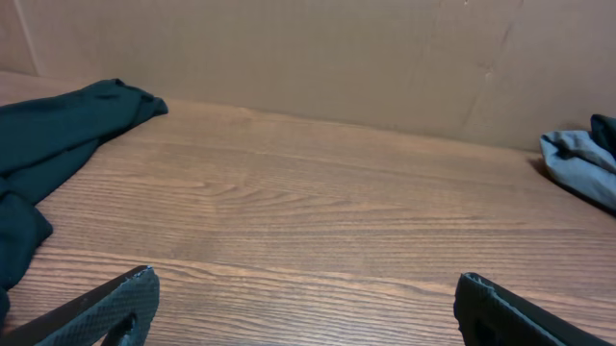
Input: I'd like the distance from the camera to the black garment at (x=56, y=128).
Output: It's 380 millimetres away.
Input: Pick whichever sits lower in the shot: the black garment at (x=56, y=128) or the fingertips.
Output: In the shot, the fingertips appear lower than the black garment at (x=56, y=128).
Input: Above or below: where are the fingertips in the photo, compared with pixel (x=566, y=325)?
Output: The fingertips appear above pixel (x=566, y=325) in the photo.
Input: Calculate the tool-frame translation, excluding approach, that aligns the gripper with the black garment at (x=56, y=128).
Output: You'd move 311 millimetres to the left and 45 millimetres down.
